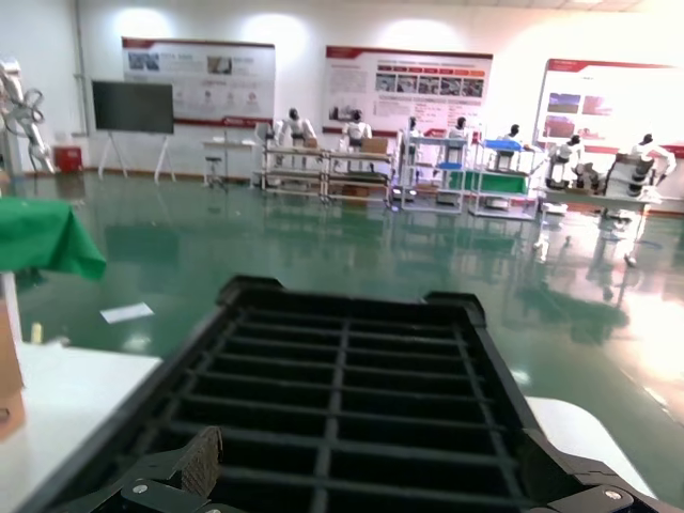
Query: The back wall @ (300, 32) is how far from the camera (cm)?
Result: The camera is 606.3cm from the back wall @ (300, 32).
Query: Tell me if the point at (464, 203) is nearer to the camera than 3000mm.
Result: No
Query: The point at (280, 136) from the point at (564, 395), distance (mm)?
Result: approx 5004mm
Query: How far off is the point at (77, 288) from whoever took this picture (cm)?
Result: Approximately 280.4cm.
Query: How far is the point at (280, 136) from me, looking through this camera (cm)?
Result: 592.9cm or so.
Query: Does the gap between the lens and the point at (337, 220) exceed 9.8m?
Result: No
